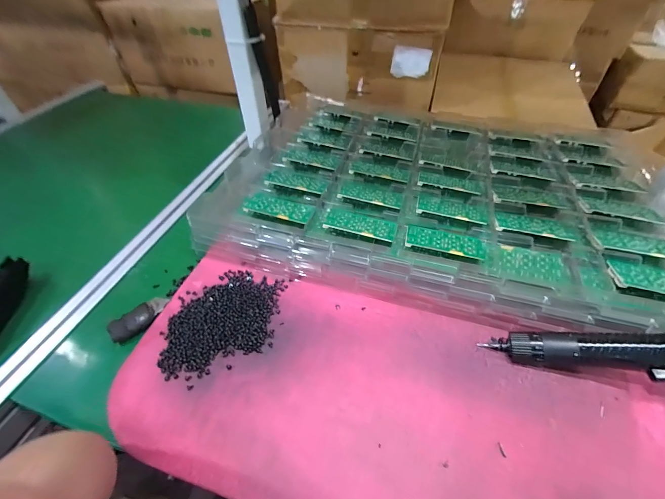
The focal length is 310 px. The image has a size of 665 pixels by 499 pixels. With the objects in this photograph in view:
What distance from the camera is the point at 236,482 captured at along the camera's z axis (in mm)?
288

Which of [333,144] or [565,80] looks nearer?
[333,144]

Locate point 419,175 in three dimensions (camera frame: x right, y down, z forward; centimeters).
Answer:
(13.9, -11.8, 50.2)

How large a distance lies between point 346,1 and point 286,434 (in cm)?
103.3

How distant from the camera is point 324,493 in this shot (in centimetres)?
28.3

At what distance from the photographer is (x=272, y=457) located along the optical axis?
30.2cm

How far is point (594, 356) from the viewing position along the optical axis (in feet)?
1.055

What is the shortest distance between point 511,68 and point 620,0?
2.705 feet

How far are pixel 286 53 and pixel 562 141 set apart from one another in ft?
2.710

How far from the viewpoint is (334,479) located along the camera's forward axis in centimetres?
28.9

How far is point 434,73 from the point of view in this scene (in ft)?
3.217

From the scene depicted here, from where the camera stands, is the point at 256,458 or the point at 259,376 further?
the point at 259,376

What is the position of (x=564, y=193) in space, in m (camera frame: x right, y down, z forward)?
(0.350, -0.085, 0.473)

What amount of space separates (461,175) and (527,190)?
0.099 meters

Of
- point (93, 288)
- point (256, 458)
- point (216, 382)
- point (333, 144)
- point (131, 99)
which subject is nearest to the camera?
point (256, 458)

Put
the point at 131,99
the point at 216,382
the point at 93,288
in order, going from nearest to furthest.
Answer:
the point at 216,382 < the point at 93,288 < the point at 131,99

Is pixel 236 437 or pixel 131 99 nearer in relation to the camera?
pixel 236 437

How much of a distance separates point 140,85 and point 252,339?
1302mm

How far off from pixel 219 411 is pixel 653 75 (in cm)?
259.0

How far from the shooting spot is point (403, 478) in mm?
288

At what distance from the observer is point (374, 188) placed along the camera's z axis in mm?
483

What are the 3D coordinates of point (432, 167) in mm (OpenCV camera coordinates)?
(166, -136, 521)

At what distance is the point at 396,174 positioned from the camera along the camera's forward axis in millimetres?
504
